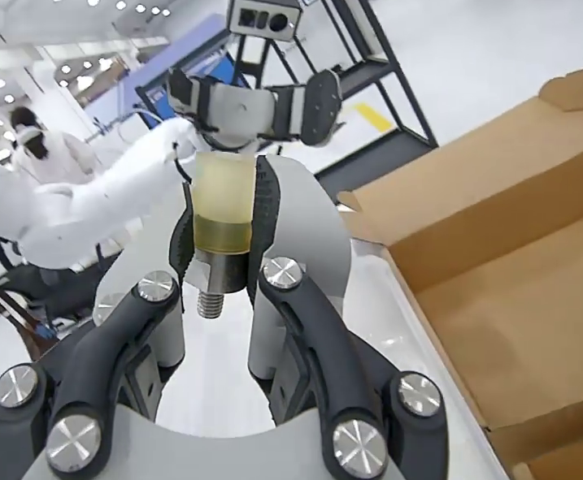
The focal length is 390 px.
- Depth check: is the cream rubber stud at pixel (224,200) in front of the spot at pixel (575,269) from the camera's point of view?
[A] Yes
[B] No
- [A] Yes
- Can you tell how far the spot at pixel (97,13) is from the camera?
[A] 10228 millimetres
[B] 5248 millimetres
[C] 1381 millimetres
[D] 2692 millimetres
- [B] 5248 millimetres
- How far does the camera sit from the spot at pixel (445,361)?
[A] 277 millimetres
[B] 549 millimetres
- [A] 277 millimetres
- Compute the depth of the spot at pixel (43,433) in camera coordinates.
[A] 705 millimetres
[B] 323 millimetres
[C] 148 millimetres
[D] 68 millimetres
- [D] 68 millimetres
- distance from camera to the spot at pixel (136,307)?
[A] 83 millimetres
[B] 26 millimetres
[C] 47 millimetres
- [A] 83 millimetres
